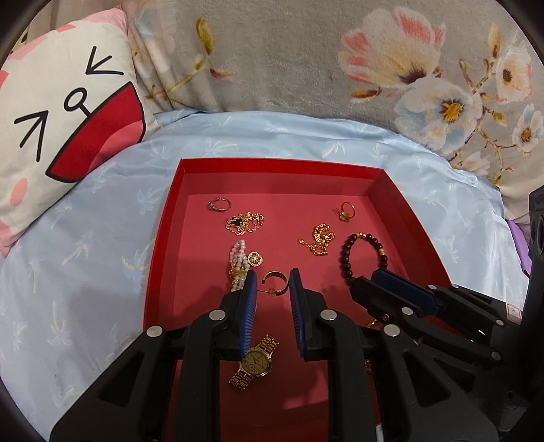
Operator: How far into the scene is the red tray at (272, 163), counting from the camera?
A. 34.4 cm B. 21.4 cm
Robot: B
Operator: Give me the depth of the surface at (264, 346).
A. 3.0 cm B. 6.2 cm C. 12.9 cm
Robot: C
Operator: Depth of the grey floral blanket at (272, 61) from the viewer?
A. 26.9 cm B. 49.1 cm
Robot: A
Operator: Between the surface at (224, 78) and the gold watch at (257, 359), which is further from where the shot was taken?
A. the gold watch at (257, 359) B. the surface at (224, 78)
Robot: B
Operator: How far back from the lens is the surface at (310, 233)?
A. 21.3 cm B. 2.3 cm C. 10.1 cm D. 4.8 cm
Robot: A
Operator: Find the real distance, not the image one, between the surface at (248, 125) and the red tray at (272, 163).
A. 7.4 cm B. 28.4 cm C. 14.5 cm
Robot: C
